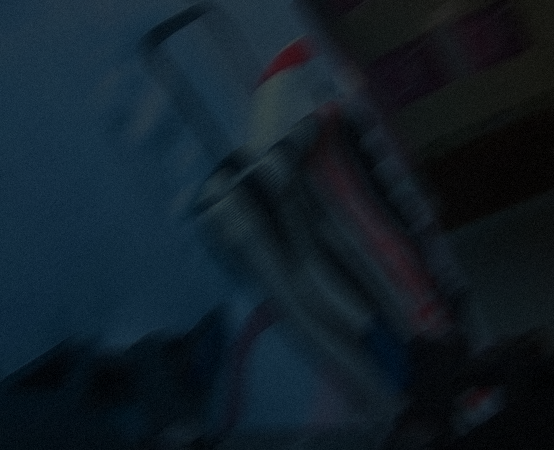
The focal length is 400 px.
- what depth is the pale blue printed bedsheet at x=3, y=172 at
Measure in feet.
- 0.3 feet
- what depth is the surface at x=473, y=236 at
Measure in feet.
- 11.8 feet
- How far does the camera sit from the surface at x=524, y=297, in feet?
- 9.0 feet
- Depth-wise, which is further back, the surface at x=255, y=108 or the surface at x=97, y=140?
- The surface at x=255, y=108
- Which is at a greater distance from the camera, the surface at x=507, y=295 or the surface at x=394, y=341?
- The surface at x=507, y=295
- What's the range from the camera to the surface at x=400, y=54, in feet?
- 7.8 feet
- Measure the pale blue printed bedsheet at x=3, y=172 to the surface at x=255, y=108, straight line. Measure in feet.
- 0.6 feet
